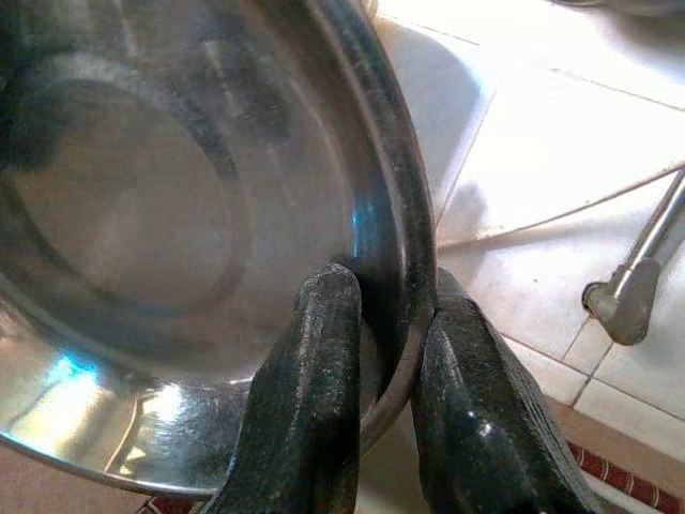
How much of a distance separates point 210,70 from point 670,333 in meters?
0.46

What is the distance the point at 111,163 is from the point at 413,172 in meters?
0.10

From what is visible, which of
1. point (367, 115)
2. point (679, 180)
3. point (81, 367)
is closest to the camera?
point (367, 115)

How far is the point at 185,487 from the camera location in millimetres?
141

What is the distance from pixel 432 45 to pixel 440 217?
0.17 m

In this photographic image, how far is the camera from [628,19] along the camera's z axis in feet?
1.20

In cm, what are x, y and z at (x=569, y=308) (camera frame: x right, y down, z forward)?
(22.2, 5.6, 42.3)

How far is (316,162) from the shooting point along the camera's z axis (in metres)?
0.09

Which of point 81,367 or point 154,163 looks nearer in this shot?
point 154,163

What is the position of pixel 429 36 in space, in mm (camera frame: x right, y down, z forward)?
(84, -211, 421)

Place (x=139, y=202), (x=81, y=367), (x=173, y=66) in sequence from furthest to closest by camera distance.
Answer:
(x=81, y=367) → (x=139, y=202) → (x=173, y=66)

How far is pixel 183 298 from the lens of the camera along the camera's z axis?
0.466 feet

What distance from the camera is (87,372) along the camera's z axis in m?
0.17

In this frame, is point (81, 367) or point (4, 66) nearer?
point (4, 66)

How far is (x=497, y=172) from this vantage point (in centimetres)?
42.2

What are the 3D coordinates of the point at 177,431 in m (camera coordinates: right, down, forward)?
(-0.060, 0.064, 0.153)

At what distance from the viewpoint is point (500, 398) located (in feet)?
0.20

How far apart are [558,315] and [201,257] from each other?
0.40m

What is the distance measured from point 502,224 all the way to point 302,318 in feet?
1.28

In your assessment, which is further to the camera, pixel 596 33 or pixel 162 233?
pixel 596 33

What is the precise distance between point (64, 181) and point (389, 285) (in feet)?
0.36

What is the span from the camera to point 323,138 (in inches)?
3.46

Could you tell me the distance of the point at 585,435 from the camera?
40.0 centimetres
